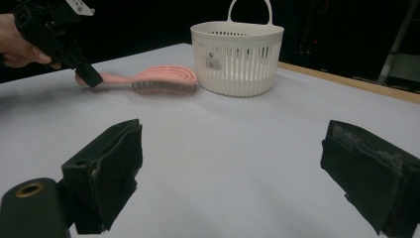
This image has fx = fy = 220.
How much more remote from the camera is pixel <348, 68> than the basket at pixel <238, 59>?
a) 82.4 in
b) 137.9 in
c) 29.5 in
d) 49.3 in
d
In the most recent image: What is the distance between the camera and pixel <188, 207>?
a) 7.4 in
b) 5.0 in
a
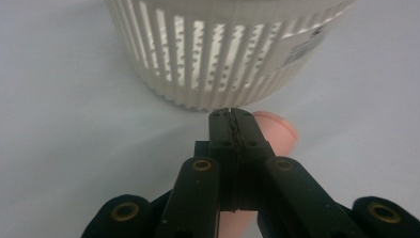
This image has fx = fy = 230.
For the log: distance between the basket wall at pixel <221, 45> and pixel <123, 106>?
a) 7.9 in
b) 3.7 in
b
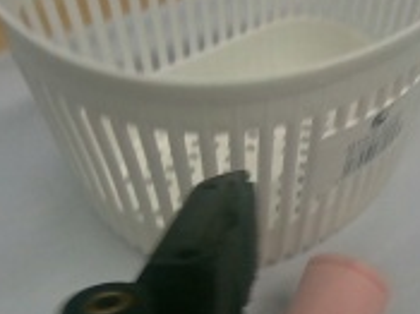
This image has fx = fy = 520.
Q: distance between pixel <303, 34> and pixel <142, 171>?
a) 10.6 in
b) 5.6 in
b
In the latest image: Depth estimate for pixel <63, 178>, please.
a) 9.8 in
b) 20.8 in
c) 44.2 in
a
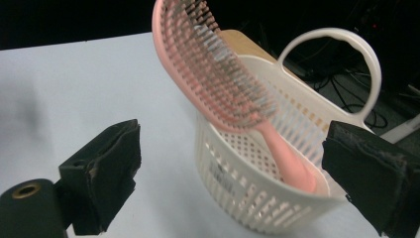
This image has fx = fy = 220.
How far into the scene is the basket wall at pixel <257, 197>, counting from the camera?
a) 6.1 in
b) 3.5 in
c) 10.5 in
a
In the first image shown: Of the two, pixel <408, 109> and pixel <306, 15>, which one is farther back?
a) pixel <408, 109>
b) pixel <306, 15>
b
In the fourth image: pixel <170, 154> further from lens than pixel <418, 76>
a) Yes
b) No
b
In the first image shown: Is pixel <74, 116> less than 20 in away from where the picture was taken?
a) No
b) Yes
b
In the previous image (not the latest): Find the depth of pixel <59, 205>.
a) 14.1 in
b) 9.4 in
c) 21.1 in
b
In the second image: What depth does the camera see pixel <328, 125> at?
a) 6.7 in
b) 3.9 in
a
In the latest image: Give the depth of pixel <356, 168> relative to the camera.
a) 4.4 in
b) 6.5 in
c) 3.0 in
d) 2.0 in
c
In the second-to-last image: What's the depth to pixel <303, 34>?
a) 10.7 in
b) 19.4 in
a
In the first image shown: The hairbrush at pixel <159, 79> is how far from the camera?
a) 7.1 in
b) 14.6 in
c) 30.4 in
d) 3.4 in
b
